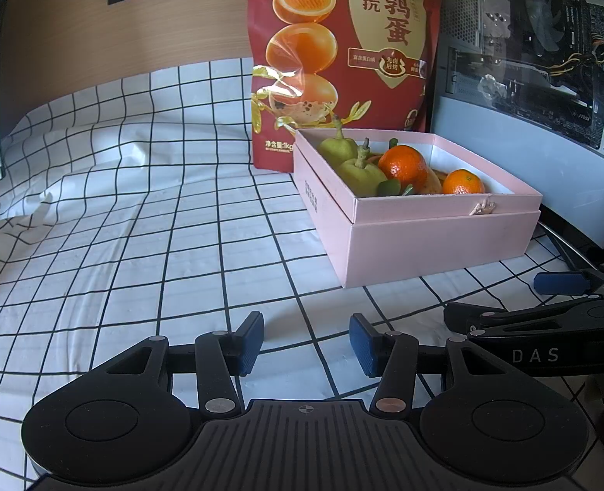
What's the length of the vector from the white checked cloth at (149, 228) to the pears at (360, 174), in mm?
209 mm
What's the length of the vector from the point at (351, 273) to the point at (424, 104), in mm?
311 mm
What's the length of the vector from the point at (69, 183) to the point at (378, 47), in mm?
444 mm
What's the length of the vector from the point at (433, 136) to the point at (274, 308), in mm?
320 mm
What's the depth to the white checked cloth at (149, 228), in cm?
26.4 cm
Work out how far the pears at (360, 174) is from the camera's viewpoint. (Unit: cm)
21.2 cm
